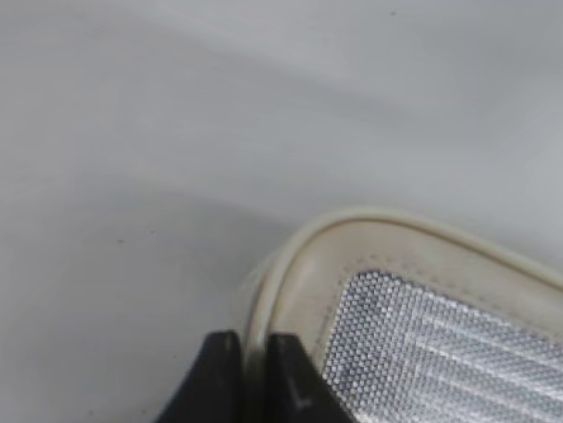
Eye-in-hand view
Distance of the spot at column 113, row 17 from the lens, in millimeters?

Maybe 312 mm.

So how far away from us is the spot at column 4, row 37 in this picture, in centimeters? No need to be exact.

I'd say 30 cm.

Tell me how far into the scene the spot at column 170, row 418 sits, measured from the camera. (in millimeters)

Its depth is about 86 mm.

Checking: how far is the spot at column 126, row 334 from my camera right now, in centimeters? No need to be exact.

About 26 cm from the camera.

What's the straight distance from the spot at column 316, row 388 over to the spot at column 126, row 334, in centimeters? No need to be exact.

Approximately 18 cm.

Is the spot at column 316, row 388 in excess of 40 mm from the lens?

Yes.

